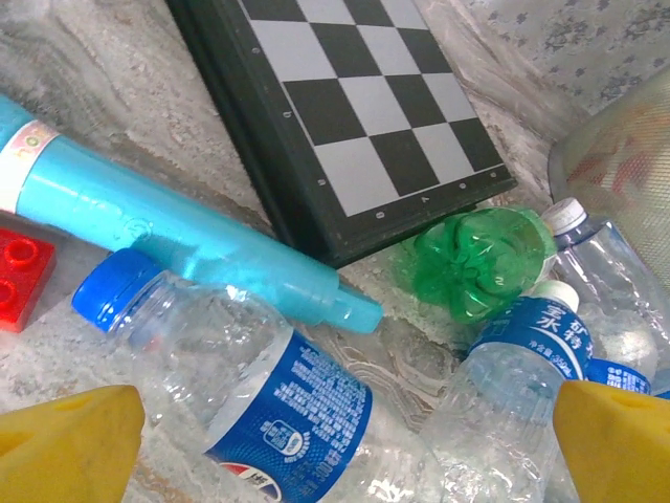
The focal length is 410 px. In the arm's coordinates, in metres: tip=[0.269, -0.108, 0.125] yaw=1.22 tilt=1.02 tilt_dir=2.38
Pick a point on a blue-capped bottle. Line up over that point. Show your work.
Blue-capped bottle: pixel (251, 377)
Where the gripper would land: (252, 420)
Error right in the image ≈ -0.002 m
Error up in the image ≈ 0.013 m
Image right, in the arm's axes = (cos(yaw), sin(yaw)) = (cos(1.22), sin(1.22)) = (0.344, 0.939)
Image up, in the arm's axes = (-sin(yaw), cos(yaw)) = (-0.939, 0.344)
Move = error right × image right + error up × image up = -0.002 × (0.344, 0.939) + 0.013 × (-0.939, 0.344) = (-0.013, 0.003) m
New position = tip + move = (0.269, -0.108) + (-0.013, 0.003) = (0.256, -0.105) m
Length of the move = √((-0.013)² + 0.003²) = 0.013 m
Lined up to begin with (within 0.02 m)? 0.013 < 0.02, so yes
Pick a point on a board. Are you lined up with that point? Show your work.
Board: pixel (344, 106)
Where the gripper would land: (252, 420)
Error right in the image ≈ 0.041 m
Error up in the image ≈ 0.167 m
Image right, in the arm's axes = (cos(yaw), sin(yaw)) = (cos(1.22), sin(1.22)) = (0.344, 0.939)
Image up, in the arm's axes = (-sin(yaw), cos(yaw)) = (-0.939, 0.344)
Move = error right × image right + error up × image up = 0.041 × (0.344, 0.939) + 0.167 × (-0.939, 0.344) = (-0.143, 0.096) m
New position = tip + move = (0.269, -0.108) + (-0.143, 0.096) = (0.126, -0.012) m
Length of the move = √((-0.143)² + 0.096²) = 0.172 m
Lined up (within 0.02 m)? 0.172 ≥ 0.02, so no
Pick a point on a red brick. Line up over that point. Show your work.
Red brick: pixel (21, 278)
Where the gripper would land: (252, 420)
Error right in the image ≈ -0.079 m
Error up in the image ≈ 0.046 m
Image right, in the arm's axes = (cos(yaw), sin(yaw)) = (cos(1.22), sin(1.22)) = (0.344, 0.939)
Image up, in the arm's axes = (-sin(yaw), cos(yaw)) = (-0.939, 0.344)
Move = error right × image right + error up × image up = -0.079 × (0.344, 0.939) + 0.046 × (-0.939, 0.344) = (-0.070, -0.058) m
New position = tip + move = (0.269, -0.108) + (-0.070, -0.058) = (0.199, -0.166) m
Length of the move = √((-0.070)² + (-0.058)²) = 0.091 m
Lined up to begin with (within 0.02 m)? 0.091 ≥ 0.02, so no
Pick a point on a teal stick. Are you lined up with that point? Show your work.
Teal stick: pixel (188, 236)
Where the gripper would land: (252, 420)
Error right in the image ≈ -0.027 m
Error up in the image ≈ 0.070 m
Image right, in the arm's axes = (cos(yaw), sin(yaw)) = (cos(1.22), sin(1.22)) = (0.344, 0.939)
Image up, in the arm's axes = (-sin(yaw), cos(yaw)) = (-0.939, 0.344)
Move = error right × image right + error up × image up = -0.027 × (0.344, 0.939) + 0.070 × (-0.939, 0.344) = (-0.075, -0.001) m
New position = tip + move = (0.269, -0.108) + (-0.075, -0.001) = (0.194, -0.109) m
Length of the move = √((-0.075)² + (-0.001)²) = 0.075 m
Lined up (within 0.02 m)? 0.075 ≥ 0.02, so no
